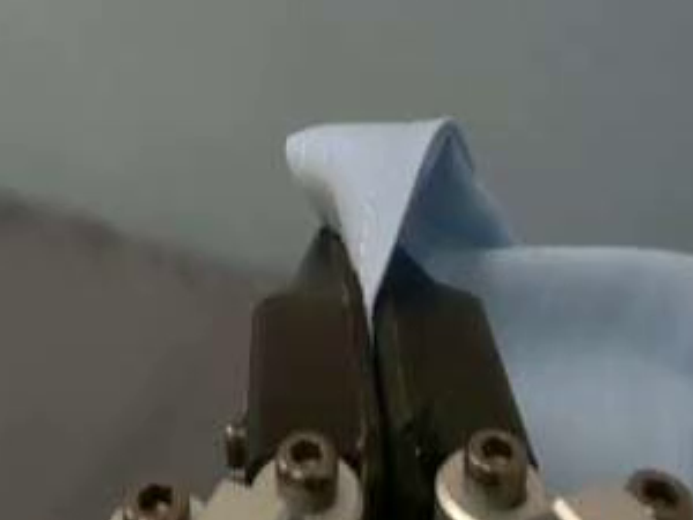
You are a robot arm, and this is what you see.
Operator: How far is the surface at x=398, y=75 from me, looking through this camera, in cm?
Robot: 63.2cm
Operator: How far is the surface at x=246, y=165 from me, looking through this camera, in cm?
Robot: 75.0cm
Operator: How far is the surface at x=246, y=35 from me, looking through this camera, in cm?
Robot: 69.5cm
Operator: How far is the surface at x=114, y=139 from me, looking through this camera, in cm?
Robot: 83.1cm
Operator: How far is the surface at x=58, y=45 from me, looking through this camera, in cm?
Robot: 82.6cm
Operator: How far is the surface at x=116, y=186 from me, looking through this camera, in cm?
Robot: 85.9cm
